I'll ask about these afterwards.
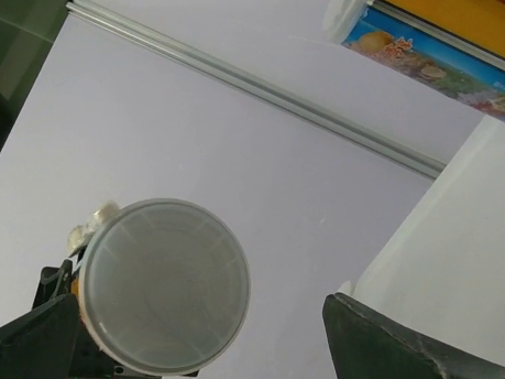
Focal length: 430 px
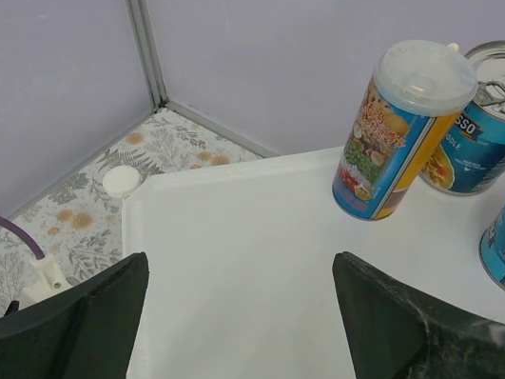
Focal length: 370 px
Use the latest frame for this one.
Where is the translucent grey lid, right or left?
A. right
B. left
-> A
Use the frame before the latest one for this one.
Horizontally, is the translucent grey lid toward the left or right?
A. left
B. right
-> A
